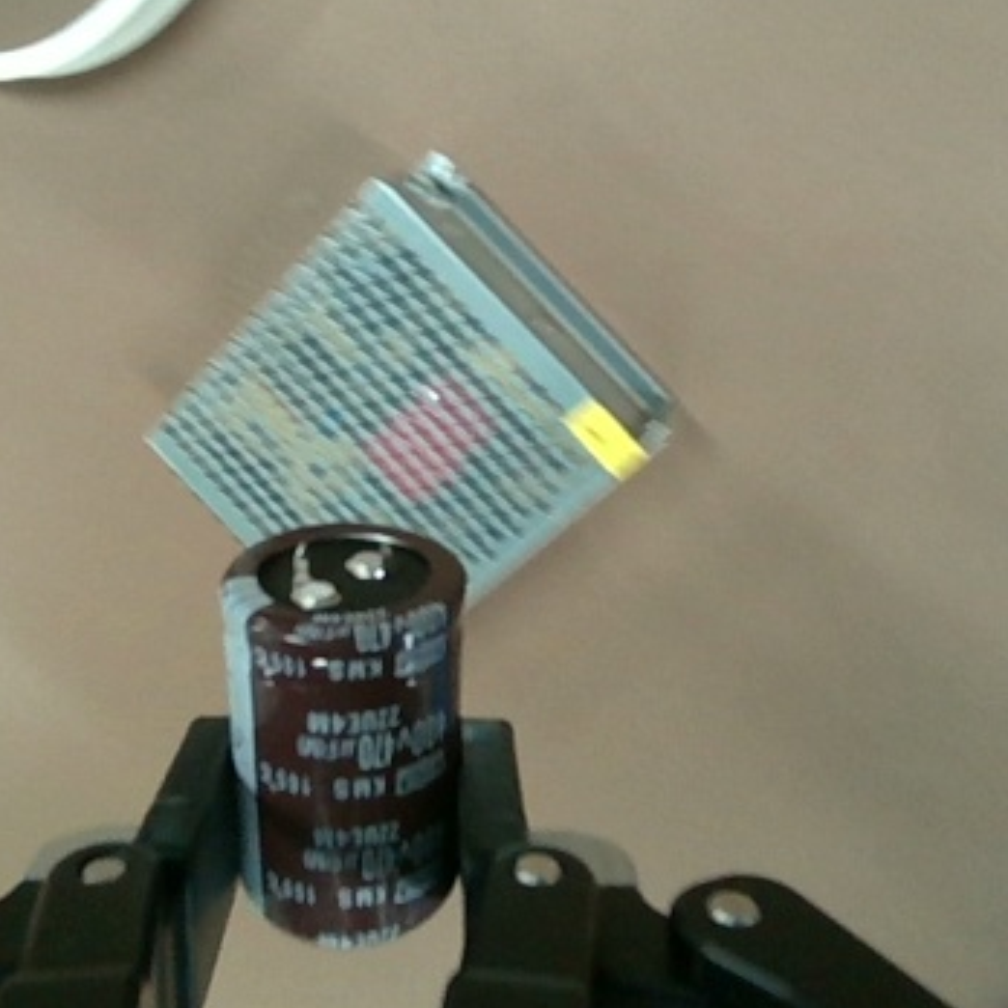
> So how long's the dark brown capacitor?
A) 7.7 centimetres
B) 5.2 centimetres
B)
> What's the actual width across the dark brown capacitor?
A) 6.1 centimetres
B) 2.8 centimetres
B)
